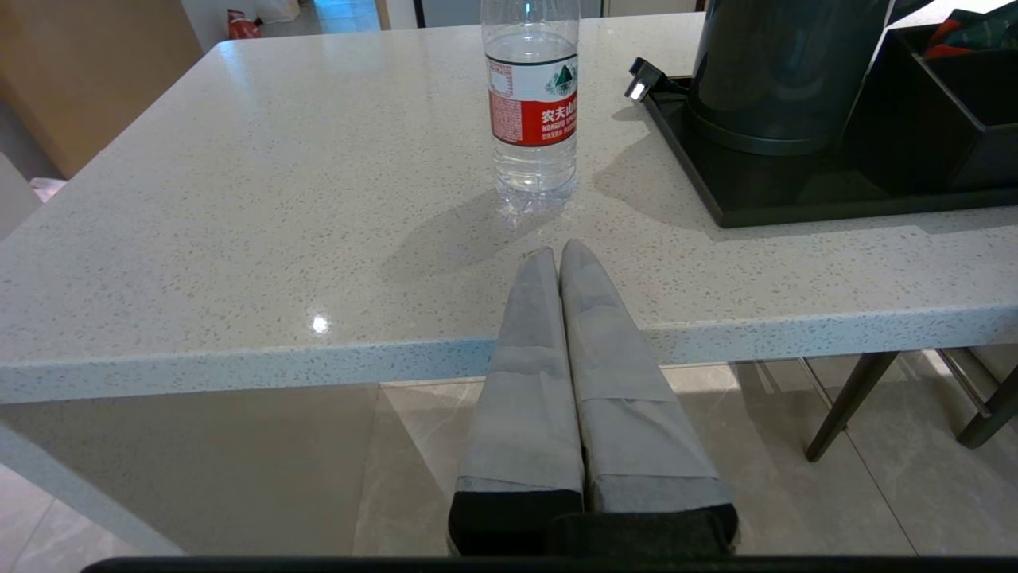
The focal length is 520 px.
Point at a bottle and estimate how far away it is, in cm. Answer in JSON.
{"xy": [528, 26], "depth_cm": 31.7}
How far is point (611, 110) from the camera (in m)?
0.536
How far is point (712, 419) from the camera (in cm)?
130.0
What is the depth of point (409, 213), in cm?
41.8
